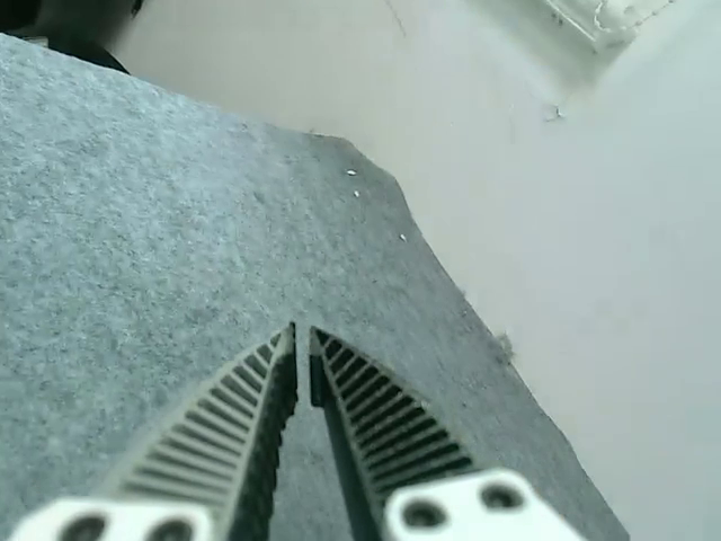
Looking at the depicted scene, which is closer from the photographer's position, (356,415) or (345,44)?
(356,415)

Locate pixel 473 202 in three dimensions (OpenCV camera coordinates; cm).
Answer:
(14.8, -9.4, 64.9)

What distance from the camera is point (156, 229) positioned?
0.902ft

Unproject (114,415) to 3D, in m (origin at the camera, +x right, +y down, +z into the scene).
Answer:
(-0.095, 0.055, 0.200)

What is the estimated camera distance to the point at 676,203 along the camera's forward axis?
0.52m

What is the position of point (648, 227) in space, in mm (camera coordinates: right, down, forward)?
(304, -51, 535)

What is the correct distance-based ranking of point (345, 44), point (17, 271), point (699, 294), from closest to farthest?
point (17, 271)
point (699, 294)
point (345, 44)

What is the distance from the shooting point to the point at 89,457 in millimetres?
185

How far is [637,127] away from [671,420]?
305 millimetres

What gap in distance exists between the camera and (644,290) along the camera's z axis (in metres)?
0.53

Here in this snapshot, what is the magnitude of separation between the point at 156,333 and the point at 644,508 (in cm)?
50.5

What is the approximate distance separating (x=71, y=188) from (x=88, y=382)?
107 millimetres

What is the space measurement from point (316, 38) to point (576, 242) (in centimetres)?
53.5

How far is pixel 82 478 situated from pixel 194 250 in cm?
13.5

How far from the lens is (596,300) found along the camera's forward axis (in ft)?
1.80

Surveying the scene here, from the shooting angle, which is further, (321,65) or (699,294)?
(321,65)

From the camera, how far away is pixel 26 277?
0.693 feet

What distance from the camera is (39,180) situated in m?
0.24

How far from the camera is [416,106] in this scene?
715 mm

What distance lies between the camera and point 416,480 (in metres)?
0.09

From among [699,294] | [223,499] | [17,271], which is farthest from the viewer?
[699,294]

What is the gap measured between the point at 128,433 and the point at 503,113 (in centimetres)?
58.1
